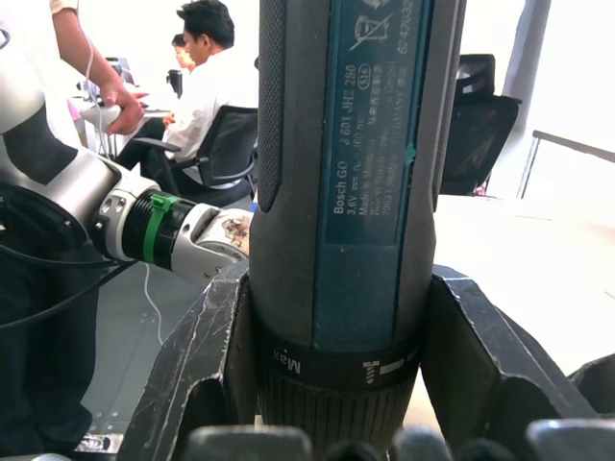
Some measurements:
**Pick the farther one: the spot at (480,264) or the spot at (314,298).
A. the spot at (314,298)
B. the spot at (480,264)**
B

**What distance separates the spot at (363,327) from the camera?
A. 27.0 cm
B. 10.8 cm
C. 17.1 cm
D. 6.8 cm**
D

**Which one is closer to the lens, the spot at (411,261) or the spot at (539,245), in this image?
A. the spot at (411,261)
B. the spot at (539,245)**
A

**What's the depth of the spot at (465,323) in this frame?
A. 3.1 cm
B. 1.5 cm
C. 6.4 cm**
C

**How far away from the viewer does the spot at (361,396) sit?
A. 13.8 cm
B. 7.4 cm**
B

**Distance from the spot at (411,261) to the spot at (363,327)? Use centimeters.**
1.5 cm

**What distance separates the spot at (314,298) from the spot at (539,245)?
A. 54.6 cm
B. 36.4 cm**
A

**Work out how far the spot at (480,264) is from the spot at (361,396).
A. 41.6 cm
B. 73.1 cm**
A

